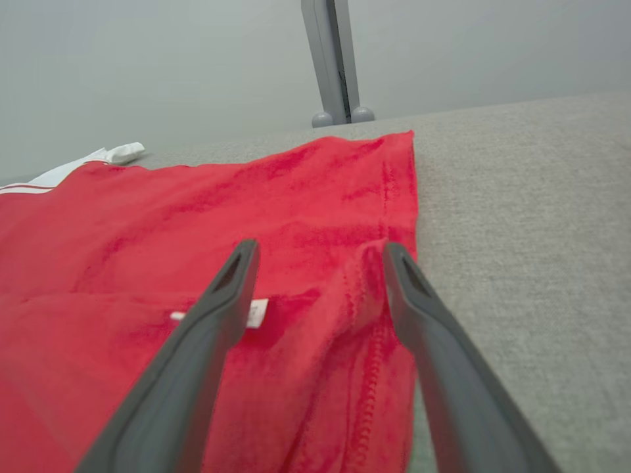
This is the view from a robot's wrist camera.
In this picture, how far from the camera is the grey post located at 332,59 (cm)? Just the number.
50.0
Estimate depth: the spot at pixel 165,412. In cm, please. Just the number.
5.9
Camera-to-spot at pixel 187,341 range (cm)? Just the number.
7.1
Is the spot at pixel 372,21 more distant from the camera than 100 centimetres?
No
Tell me the distance between the camera and the spot at pixel 379,390. In cm, please. Just the number.
10.8
